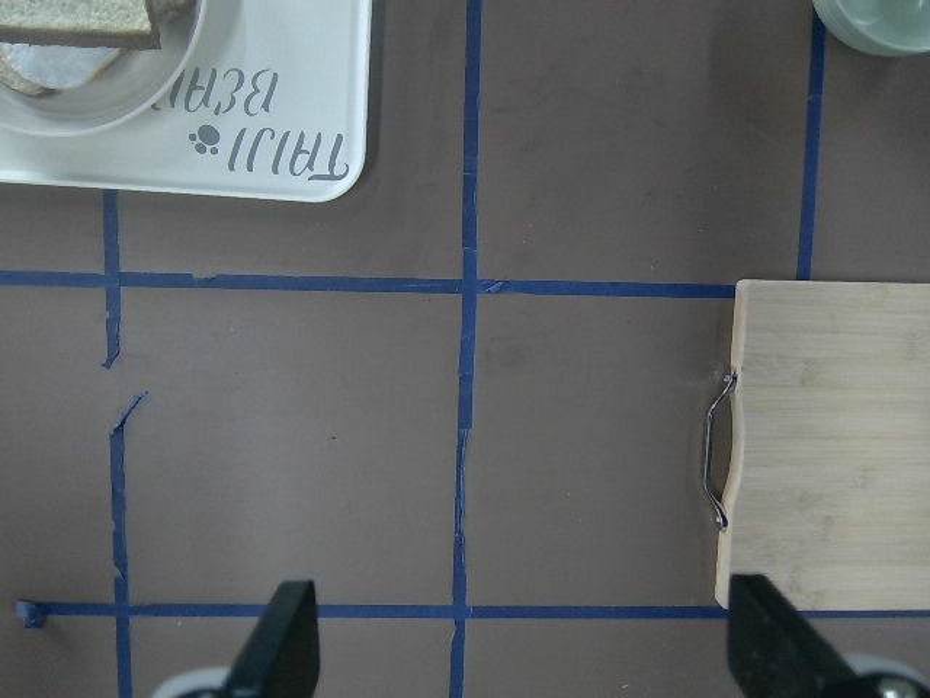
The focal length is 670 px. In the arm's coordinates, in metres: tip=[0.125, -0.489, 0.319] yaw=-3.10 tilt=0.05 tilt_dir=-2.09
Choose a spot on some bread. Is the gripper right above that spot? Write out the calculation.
Bread: at (73, 28)
Going straight down, the gripper lands at: (474, 409)
Gap right in the picture ≈ -0.230 m
Gap up in the picture ≈ 0.238 m
Picture right, in the arm's axes = (cos(yaw), sin(yaw)) = (cos(-3.10), sin(-3.10)) = (-0.999, -0.042)
Picture up, in the arm's axes = (-sin(yaw), cos(yaw)) = (0.042, -0.999)
Move = gap right × picture right + gap up × picture up = -0.230 × (-0.999, -0.042) + 0.238 × (0.042, -0.999) = (0.240, -0.228) m
Target = tip + move = (0.125, -0.489) + (0.240, -0.228) = (0.365, -0.717) m
Distance to move = √(0.240² + (-0.228)²) = 0.331 m
Lined up (within 0.02 m)? 0.331 ≥ 0.02, so no
